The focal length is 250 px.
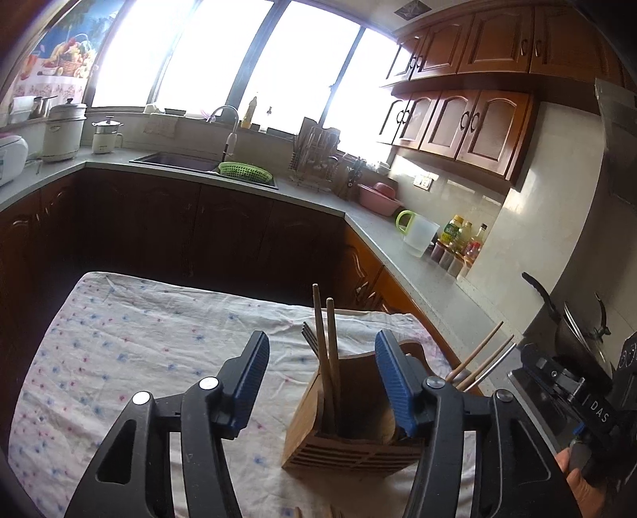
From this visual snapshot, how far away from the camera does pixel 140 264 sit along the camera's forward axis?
1146 mm

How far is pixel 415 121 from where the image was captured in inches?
56.07

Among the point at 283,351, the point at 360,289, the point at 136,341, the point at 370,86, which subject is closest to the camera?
the point at 136,341

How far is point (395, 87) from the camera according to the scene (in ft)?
4.802

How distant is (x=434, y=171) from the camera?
1559 mm

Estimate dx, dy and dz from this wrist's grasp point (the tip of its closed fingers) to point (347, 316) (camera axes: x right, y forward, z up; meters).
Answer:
(0.057, 0.412, -0.070)

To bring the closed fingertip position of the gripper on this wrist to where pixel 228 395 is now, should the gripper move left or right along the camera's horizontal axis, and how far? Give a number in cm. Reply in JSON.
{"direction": "left", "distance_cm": 3.0}

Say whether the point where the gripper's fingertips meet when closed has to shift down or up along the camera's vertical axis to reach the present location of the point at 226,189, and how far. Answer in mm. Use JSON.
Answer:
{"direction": "up", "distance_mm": 415}

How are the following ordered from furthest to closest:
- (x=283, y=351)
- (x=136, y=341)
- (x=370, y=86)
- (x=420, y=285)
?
(x=370, y=86) > (x=420, y=285) > (x=283, y=351) > (x=136, y=341)

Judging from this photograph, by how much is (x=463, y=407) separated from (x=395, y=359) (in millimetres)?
35

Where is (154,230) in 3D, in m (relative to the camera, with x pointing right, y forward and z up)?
(-0.865, 1.087, 0.198)

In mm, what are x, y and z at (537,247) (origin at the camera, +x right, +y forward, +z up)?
(751, 632, 75)

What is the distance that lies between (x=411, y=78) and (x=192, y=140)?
1.533 meters

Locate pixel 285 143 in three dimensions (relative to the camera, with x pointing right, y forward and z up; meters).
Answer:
(-0.252, 1.607, 0.882)

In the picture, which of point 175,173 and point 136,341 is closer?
point 136,341

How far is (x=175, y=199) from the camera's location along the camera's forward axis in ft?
3.442

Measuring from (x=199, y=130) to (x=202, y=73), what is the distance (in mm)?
450

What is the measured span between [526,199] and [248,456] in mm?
1106

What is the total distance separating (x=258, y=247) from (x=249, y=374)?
4.146 ft

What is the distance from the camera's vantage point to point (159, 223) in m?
1.076

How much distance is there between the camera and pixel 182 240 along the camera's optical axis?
3.804 feet

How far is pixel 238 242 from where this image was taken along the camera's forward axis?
49.47 inches

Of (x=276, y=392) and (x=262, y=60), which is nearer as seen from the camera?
(x=276, y=392)

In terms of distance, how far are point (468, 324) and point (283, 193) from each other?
3.351 ft

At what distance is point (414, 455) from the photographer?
0.573 feet

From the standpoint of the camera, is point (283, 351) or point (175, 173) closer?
point (283, 351)

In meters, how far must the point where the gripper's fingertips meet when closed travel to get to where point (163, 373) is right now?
0.270
